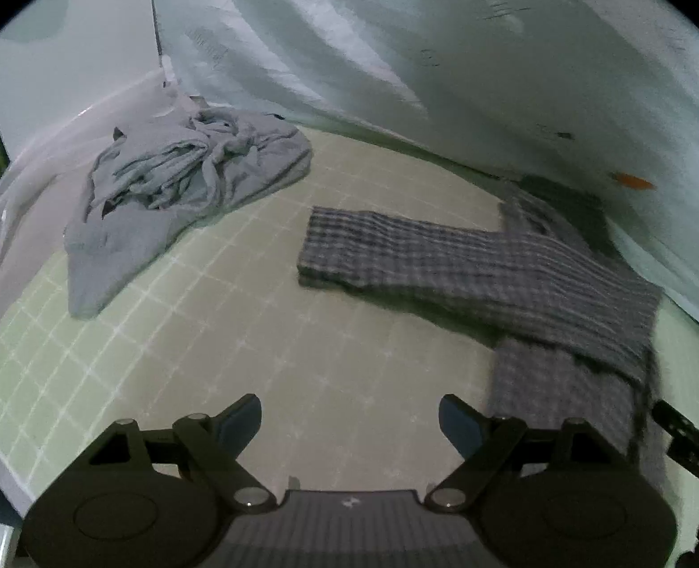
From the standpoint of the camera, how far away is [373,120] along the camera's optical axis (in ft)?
1.566

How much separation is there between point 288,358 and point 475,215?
314 mm

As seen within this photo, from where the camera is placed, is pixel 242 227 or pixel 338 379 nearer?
pixel 338 379

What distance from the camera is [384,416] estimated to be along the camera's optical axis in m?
0.236

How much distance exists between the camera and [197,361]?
241 millimetres

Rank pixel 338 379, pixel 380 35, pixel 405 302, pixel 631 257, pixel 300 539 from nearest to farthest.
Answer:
pixel 300 539 < pixel 338 379 < pixel 405 302 < pixel 380 35 < pixel 631 257

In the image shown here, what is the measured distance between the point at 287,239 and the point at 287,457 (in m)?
0.214

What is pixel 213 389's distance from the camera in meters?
0.229

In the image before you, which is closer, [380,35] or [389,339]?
[389,339]

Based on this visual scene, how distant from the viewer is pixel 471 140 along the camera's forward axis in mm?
449

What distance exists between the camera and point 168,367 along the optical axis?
23.3 centimetres

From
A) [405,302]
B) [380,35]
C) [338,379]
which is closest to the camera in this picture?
[338,379]

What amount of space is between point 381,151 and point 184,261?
34.4cm

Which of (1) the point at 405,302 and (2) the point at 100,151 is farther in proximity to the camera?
(2) the point at 100,151

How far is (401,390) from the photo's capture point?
25.2cm

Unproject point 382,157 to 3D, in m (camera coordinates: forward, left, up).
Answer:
(0.483, -0.049, 0.194)

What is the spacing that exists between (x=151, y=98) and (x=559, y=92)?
27.59 inches

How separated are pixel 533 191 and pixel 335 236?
35.7cm

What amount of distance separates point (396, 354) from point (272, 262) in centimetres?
14.7

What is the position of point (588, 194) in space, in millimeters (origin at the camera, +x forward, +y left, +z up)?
(432, -394, 160)

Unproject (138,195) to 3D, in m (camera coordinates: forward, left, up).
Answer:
(0.322, 0.244, 0.109)

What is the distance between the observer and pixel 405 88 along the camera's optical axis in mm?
420

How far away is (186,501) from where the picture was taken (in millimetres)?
49
